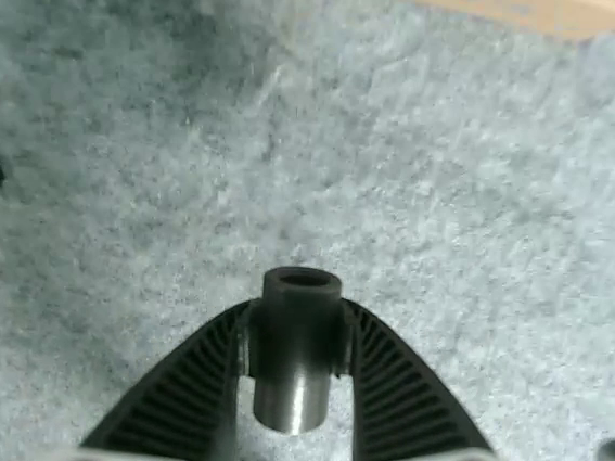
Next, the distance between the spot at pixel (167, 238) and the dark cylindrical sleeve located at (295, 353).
Around 14.3 centimeters.
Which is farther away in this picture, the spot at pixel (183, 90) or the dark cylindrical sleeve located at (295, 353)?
The spot at pixel (183, 90), by depth.
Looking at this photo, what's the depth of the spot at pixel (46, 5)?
Close to 22.2 centimeters.
